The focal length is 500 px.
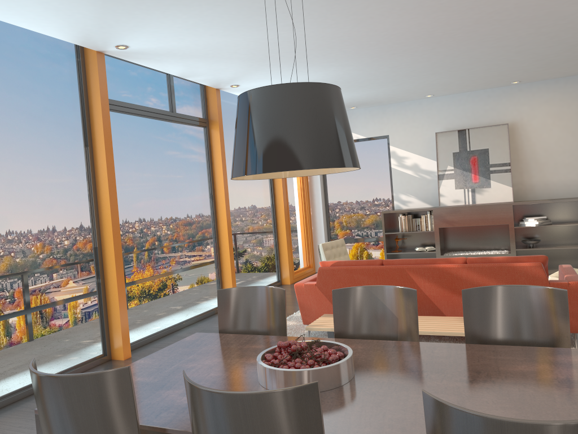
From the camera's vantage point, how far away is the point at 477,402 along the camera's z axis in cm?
180

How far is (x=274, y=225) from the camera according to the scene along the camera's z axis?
29.2ft

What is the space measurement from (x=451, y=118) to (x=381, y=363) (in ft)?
24.8

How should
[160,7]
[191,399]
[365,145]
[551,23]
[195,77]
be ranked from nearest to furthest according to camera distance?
[191,399] → [160,7] → [551,23] → [195,77] → [365,145]

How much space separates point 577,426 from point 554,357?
1.26 m

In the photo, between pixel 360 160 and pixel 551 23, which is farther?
pixel 360 160

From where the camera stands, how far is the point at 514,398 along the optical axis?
181cm

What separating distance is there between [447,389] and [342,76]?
562 cm

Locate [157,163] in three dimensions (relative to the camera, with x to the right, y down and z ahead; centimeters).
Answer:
(-160, -60, 609)

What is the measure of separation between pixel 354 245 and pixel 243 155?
320 inches

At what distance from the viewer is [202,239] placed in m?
6.87

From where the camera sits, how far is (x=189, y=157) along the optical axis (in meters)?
6.72

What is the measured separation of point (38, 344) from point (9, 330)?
33 cm

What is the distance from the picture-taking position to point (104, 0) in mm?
3871

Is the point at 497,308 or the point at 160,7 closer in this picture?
the point at 497,308

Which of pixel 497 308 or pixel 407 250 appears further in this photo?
pixel 407 250

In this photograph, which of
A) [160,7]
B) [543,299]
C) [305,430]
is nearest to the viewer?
[305,430]

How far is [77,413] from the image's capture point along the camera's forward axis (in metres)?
1.70

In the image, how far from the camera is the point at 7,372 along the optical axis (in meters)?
4.17

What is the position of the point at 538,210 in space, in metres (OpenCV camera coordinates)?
(4.18, -0.04, 8.37)

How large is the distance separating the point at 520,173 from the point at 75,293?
7.25 meters

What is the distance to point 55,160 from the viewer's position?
474 centimetres

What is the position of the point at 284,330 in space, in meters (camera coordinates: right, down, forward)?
(-0.03, 0.70, 2.96)
